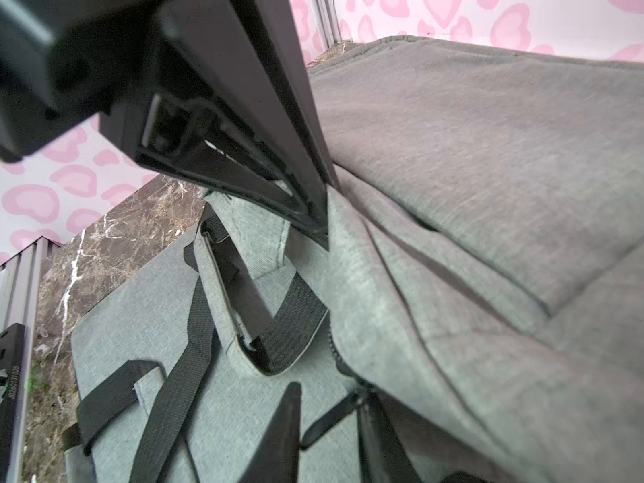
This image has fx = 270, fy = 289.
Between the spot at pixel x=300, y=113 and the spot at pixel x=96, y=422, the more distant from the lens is the spot at pixel x=96, y=422.
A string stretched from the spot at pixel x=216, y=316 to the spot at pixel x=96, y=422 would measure 14.2 cm.
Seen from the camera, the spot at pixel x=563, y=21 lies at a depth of 34.3 cm.
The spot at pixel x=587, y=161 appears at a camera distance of 10.5 cm.
